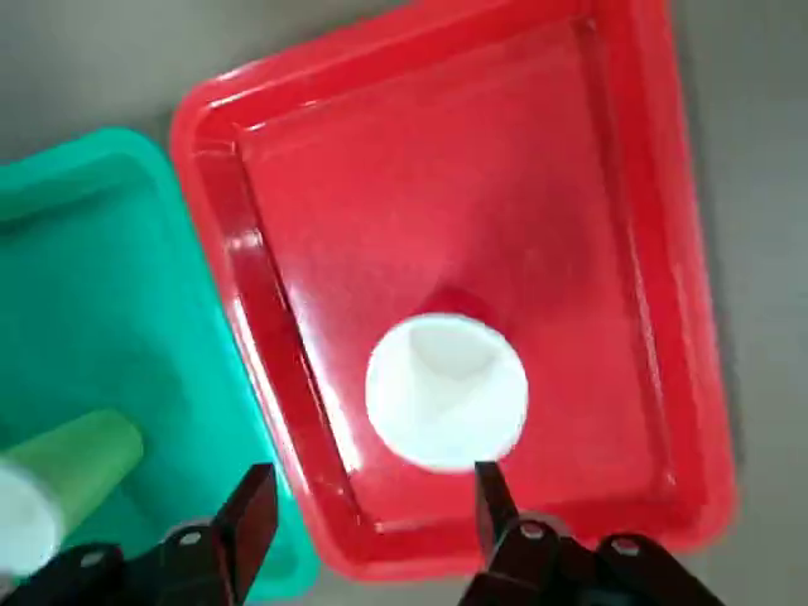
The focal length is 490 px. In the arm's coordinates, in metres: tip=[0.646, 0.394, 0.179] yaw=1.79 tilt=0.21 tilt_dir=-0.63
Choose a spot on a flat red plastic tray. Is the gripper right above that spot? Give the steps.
Flat red plastic tray: pixel (443, 164)
Going straight down, the gripper lands at: (416, 374)
Error right in the picture ≈ 0.006 m
Error up in the picture ≈ 0.099 m
Picture right, in the arm's axes = (cos(yaw), sin(yaw)) = (cos(1.79), sin(1.79)) = (-0.217, 0.976)
Picture up, in the arm's axes = (-sin(yaw), cos(yaw)) = (-0.976, -0.217)
Move = error right × picture right + error up × picture up = 0.006 × (-0.217, 0.976) + 0.099 × (-0.976, -0.217) = (-0.098, -0.016) m
Goal = tip + move = (0.646, 0.394) + (-0.098, -0.016) = (0.548, 0.378) m
Length of the move = √((-0.098)² + (-0.016)²) = 0.099 m
Lined up (within 0.02 m)? 0.099 ≥ 0.02, so no
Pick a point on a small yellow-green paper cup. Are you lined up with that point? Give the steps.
Small yellow-green paper cup: pixel (94, 467)
Going straight down, the gripper lands at: (416, 374)
Error right in the picture ≈ -0.218 m
Error up in the picture ≈ -0.089 m
Picture right, in the arm's axes = (cos(yaw), sin(yaw)) = (cos(1.79), sin(1.79)) = (-0.217, 0.976)
Picture up, in the arm's axes = (-sin(yaw), cos(yaw)) = (-0.976, -0.217)
Move = error right × picture right + error up × picture up = -0.218 × (-0.217, 0.976) + (-0.089) × (-0.976, -0.217) = (0.134, -0.193) m
Goal = tip + move = (0.646, 0.394) + (0.134, -0.193) = (0.780, 0.201) m
Length of the move = √(0.134² + (-0.193)²) = 0.235 m
Lined up (within 0.02 m)? 0.235 ≥ 0.02, so no
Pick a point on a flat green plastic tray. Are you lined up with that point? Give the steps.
Flat green plastic tray: pixel (77, 317)
Going straight down, the gripper lands at: (416, 374)
Error right in the picture ≈ -0.263 m
Error up in the picture ≈ -0.003 m
Picture right, in the arm's axes = (cos(yaw), sin(yaw)) = (cos(1.79), sin(1.79)) = (-0.217, 0.976)
Picture up, in the arm's axes = (-sin(yaw), cos(yaw)) = (-0.976, -0.217)
Move = error right × picture right + error up × picture up = -0.263 × (-0.217, 0.976) + (-0.003) × (-0.976, -0.217) = (0.060, -0.256) m
Goal = tip + move = (0.646, 0.394) + (0.060, -0.256) = (0.706, 0.138) m
Length of the move = √(0.060² + (-0.256)²) = 0.263 m
Lined up (within 0.02 m)? 0.263 ≥ 0.02, so no
